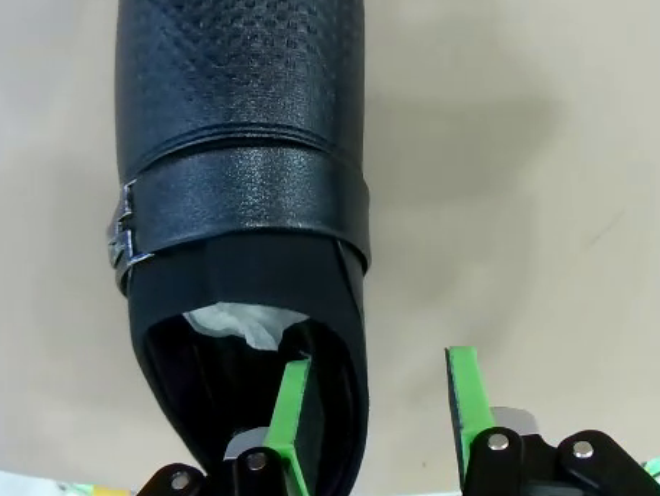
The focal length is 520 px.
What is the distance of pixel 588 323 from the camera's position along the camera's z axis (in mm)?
247

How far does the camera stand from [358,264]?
14.4cm

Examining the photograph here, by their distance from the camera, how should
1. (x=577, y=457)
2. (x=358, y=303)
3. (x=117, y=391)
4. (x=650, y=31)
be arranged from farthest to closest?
(x=117, y=391) > (x=650, y=31) > (x=358, y=303) > (x=577, y=457)

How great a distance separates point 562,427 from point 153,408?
236 millimetres

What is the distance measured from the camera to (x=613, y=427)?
283 millimetres

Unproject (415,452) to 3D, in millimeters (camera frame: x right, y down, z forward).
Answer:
(48, 118, 283)

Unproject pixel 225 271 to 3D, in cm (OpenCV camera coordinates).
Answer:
(-2.6, 0.6, 12.7)

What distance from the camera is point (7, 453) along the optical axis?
0.947 ft

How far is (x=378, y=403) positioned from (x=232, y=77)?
19.0 cm

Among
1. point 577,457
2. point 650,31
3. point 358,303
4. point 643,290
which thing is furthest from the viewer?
point 643,290

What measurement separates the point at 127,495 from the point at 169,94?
0.43 m

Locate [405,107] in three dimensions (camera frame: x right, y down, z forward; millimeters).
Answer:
(30, -56, 201)

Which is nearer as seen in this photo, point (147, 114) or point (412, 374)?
point (147, 114)

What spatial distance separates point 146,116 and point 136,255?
1.55 inches

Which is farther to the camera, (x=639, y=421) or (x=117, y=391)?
(x=639, y=421)

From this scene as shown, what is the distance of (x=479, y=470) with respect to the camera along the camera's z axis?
8.9 cm

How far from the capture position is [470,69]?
7.66 inches

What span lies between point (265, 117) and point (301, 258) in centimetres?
3.8

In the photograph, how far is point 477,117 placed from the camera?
7.98 inches

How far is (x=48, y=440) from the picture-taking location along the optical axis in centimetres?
28.1

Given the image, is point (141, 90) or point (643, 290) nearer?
point (141, 90)

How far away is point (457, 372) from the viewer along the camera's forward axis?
0.13 metres

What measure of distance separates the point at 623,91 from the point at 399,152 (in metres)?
0.10
